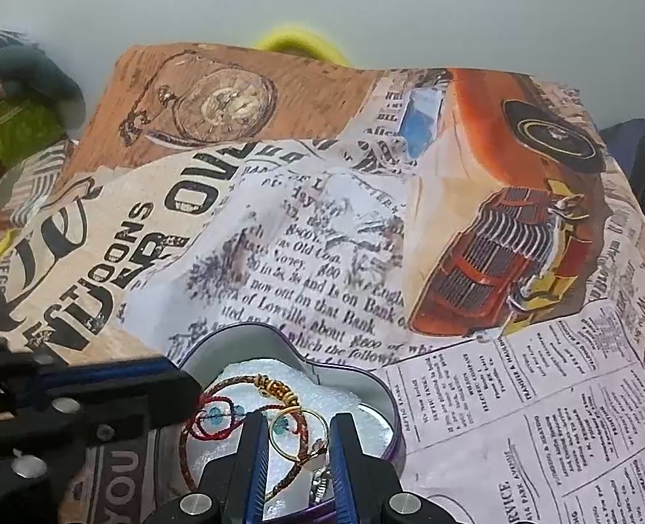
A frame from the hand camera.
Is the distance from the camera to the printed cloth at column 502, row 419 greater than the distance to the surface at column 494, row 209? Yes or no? no
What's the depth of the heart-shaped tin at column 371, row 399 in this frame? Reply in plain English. Measured from the camera, the heart-shaped tin at column 371, row 399 is 0.149 m away.
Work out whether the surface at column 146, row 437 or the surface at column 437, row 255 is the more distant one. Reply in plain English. Checking the surface at column 146, row 437 against the surface at column 437, row 255, the farther from the camera turns out to be the surface at column 437, row 255.
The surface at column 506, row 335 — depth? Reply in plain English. The surface at column 506, row 335 has a depth from the camera of 0.194 m.
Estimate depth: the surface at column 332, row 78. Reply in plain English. Seen from the camera, the surface at column 332, row 78 lies at a depth of 0.641 m.
